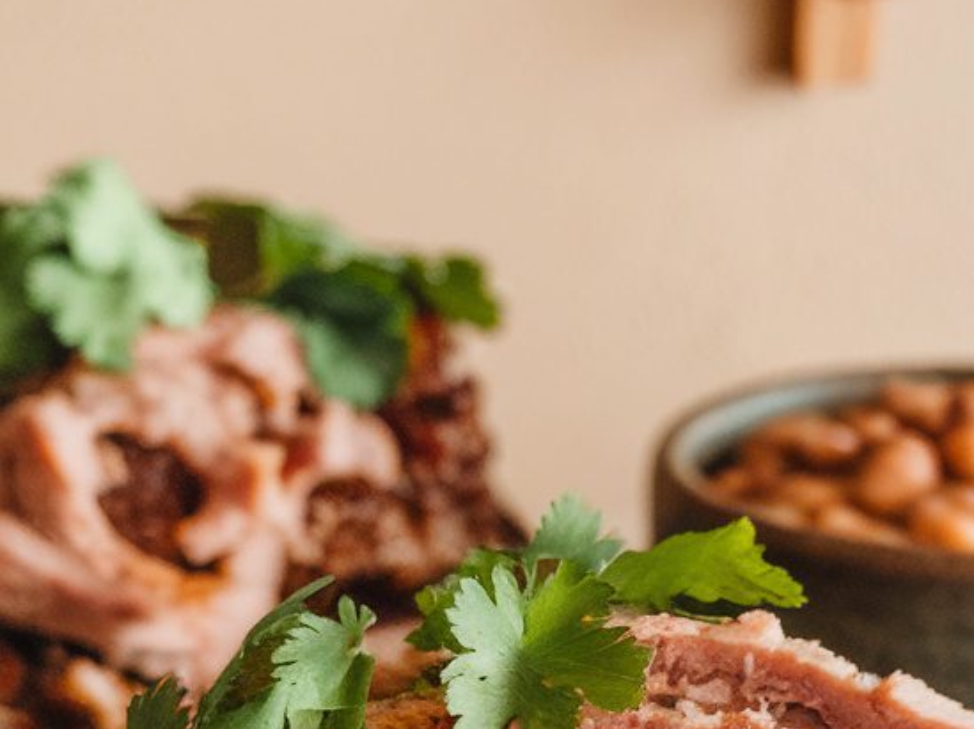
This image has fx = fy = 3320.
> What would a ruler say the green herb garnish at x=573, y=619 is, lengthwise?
53 millimeters.
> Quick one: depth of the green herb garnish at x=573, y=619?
520 millimeters.
